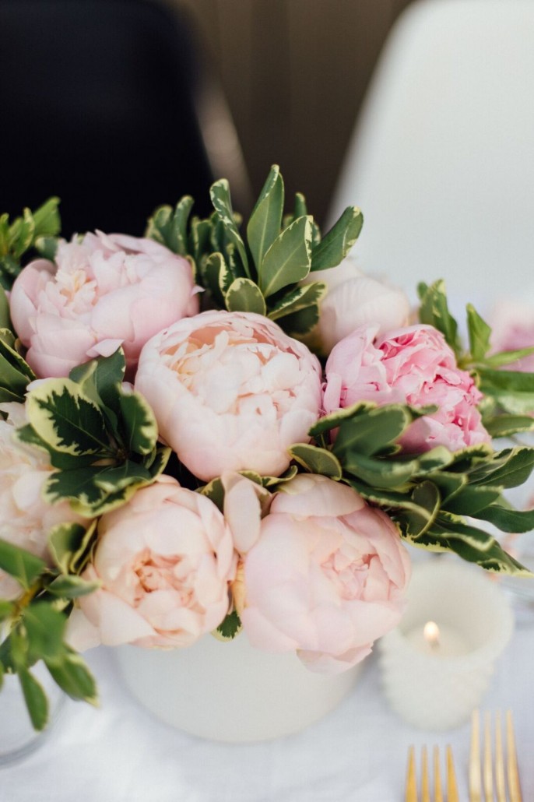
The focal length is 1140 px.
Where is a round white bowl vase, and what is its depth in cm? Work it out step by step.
Position in the image: (232, 688)
Edge pixels: (124, 676), (340, 700)
Size in pixels = √((340 - 124)² + (700 - 676)²) = 217 px
Real size ≈ 12.1 cm
Depth = focal length × real size / size in pixels = 1140 × 12.1 / 217 = 63.6 cm
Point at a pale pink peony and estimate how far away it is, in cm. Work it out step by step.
Position in the image: (322, 575)
Edge pixels: (316, 670), (330, 480)
Size in pixels = √((330 - 316)² + (670 - 480)²) = 191 px
Real size ≈ 8.8 cm
Depth = focal length × real size / size in pixels = 1140 × 8.8 / 191 = 52.5 cm
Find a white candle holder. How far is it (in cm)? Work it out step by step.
Position in the image: (456, 649)
Edge pixels: (418, 726), (471, 566)
Size in pixels = √((471 - 418)² + (726 - 566)²) = 169 px
Real size ≈ 9.8 cm
Depth = focal length × real size / size in pixels = 1140 × 9.8 / 169 = 66.1 cm
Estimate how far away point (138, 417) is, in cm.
52.5
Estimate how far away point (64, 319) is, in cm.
57.1
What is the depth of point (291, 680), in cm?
63.0
